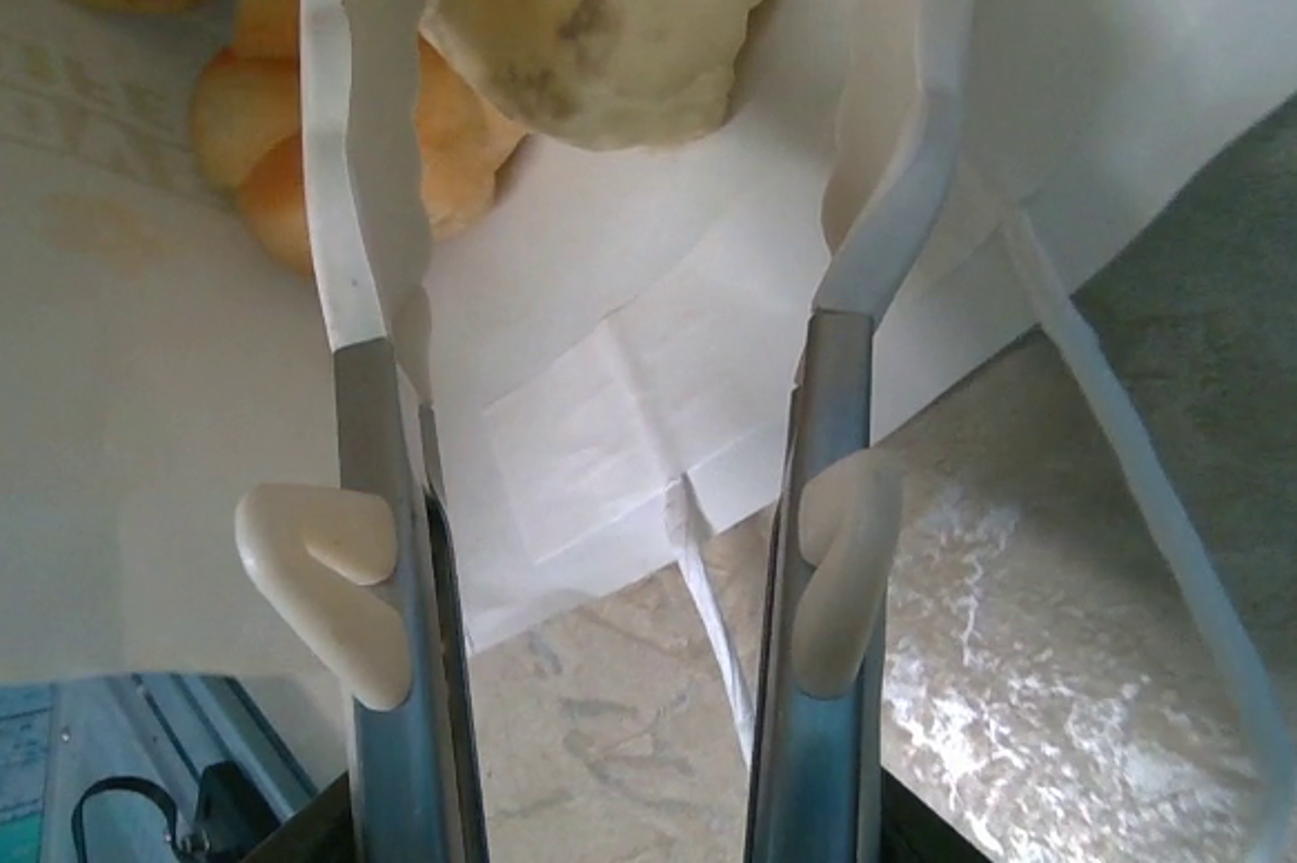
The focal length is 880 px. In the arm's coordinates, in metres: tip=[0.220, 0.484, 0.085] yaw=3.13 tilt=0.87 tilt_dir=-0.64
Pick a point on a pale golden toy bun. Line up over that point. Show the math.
Pale golden toy bun: at (245, 110)
Where the gripper would land: (908, 691)
Offset right in the picture ≈ -0.127 m
Offset up in the picture ≈ 0.121 m
Picture right, in the arm's axes = (cos(yaw), sin(yaw)) = (cos(3.13), sin(3.13)) = (-1.000, 0.012)
Picture up, in the arm's axes = (-sin(yaw), cos(yaw)) = (-0.012, -1.000)
Move = offset right × picture right + offset up × picture up = -0.127 × (-1.000, 0.012) + 0.121 × (-0.012, -1.000) = (0.126, -0.123) m
Target = tip + move = (0.220, 0.484) + (0.126, -0.123) = (0.346, 0.361) m
Length of the move = √(0.126² + (-0.123)²) = 0.176 m
Lined up to begin with (within 0.02 m)? 0.176 ≥ 0.02, so no
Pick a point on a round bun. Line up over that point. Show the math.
Round bun: at (270, 199)
Where the gripper would land: (908, 691)
Offset right in the picture ≈ -0.123 m
Offset up in the picture ≈ 0.101 m
Picture right, in the arm's axes = (cos(yaw), sin(yaw)) = (cos(3.13), sin(3.13)) = (-1.000, 0.012)
Picture up, in the arm's axes = (-sin(yaw), cos(yaw)) = (-0.012, -1.000)
Move = offset right × picture right + offset up × picture up = -0.123 × (-1.000, 0.012) + 0.101 × (-0.012, -1.000) = (0.122, -0.102) m
Target = tip + move = (0.220, 0.484) + (0.122, -0.102) = (0.342, 0.382) m
Length of the move = √(0.122² + (-0.102)²) = 0.159 m
Lined up to begin with (within 0.02 m)? 0.159 ≥ 0.02, so no
